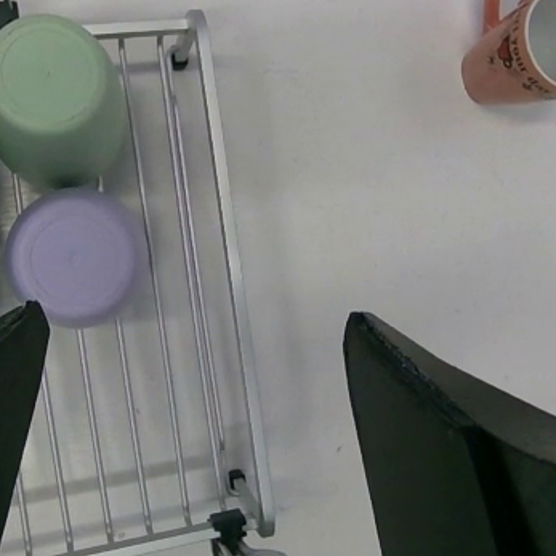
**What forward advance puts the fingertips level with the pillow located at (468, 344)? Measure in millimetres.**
no pillow in this image

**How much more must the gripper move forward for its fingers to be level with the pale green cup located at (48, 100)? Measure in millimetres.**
134 millimeters

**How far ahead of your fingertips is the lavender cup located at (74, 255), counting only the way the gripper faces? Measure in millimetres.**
84 millimeters

